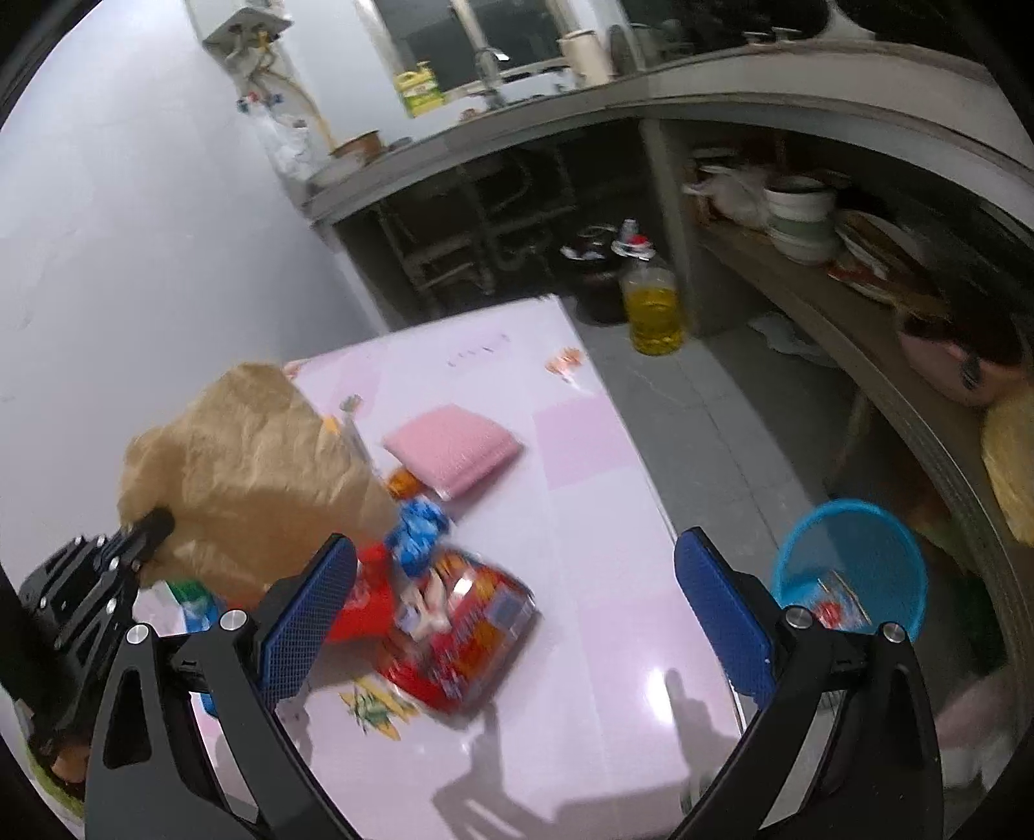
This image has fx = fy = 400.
[request] When the pink cloth near (452, 448) is moved to the oil bottle near (653, 303), does it go right or left in the photo?
[reply] right
[request] To get the oil bottle near (653, 303) onto the pink cloth near (452, 448), is the required image direction down or up?
[reply] down
[request] Does the pink cloth near (452, 448) measure over 10 centimetres across?
[reply] no
[request] Thinking about the oil bottle near (653, 303), would the pink cloth near (452, 448) need to go farther away from the camera or closer to the camera to end up in the same spot?
[reply] farther
